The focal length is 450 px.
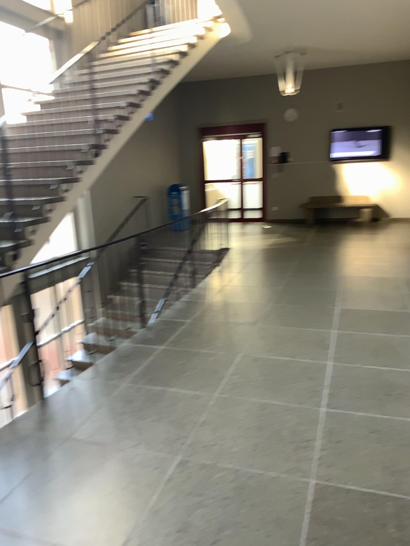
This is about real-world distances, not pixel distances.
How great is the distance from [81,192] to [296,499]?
3.65 meters

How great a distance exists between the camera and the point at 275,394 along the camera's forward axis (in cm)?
300

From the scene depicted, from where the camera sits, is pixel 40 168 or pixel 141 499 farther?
pixel 40 168

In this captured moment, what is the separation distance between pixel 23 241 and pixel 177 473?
2422 millimetres

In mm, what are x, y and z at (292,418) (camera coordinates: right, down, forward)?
(519, 879, 2719)

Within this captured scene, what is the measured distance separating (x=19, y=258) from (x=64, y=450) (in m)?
1.82

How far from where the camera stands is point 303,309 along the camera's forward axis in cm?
468

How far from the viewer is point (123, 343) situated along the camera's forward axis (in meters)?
3.92

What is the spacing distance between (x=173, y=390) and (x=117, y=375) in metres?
0.50

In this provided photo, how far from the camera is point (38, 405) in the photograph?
9.80 ft

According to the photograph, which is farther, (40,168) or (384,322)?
(40,168)

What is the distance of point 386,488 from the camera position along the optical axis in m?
2.12

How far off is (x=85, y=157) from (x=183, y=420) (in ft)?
10.1

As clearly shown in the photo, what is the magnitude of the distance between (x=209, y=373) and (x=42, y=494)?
147 centimetres

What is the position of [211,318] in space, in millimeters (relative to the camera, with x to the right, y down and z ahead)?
(55, 463, 4531)

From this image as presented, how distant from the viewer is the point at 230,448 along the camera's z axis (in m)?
2.46

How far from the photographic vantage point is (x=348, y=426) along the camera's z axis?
2.60m

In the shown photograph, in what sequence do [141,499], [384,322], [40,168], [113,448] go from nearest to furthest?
[141,499] → [113,448] → [384,322] → [40,168]

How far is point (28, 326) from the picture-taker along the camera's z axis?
2.99 metres

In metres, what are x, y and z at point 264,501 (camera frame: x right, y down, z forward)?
(0.27, 1.05, 2.07)

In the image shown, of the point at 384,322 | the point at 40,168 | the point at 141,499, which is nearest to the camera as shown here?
the point at 141,499

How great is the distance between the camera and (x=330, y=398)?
2912 millimetres
